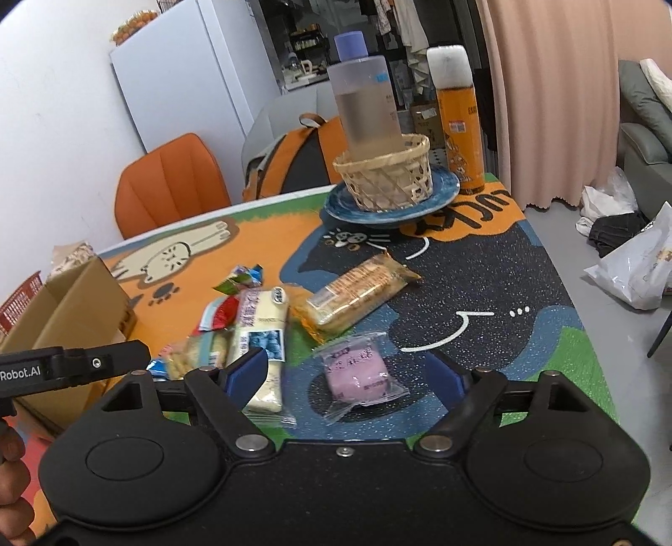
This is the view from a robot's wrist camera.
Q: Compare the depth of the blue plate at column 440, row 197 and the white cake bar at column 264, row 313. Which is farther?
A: blue plate
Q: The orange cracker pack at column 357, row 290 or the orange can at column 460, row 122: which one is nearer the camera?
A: orange cracker pack
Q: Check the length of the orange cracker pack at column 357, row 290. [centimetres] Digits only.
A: 9.6
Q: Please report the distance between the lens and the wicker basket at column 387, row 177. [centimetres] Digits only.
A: 30.6
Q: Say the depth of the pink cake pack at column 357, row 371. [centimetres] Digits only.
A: 18.7
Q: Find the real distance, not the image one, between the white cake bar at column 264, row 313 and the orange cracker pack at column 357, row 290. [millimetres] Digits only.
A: 77
